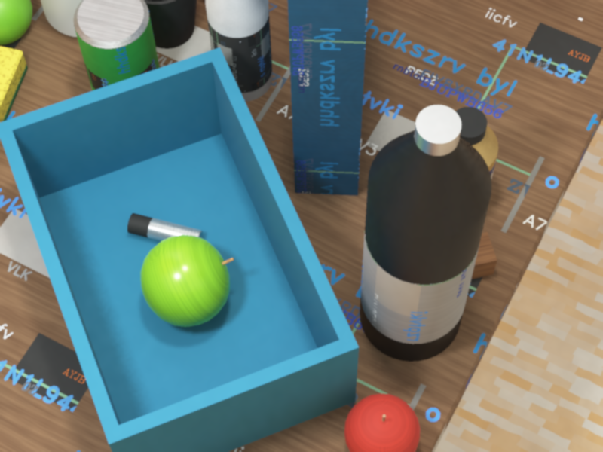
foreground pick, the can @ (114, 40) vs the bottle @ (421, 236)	the bottle
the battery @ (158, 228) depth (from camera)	115.5 cm
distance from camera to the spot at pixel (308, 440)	108.5 cm
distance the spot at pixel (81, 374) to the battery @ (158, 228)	14.5 cm
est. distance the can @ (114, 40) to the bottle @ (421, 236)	36.6 cm
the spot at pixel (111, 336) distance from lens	112.7 cm
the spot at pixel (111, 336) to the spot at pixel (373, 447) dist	25.3 cm
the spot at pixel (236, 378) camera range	110.8 cm
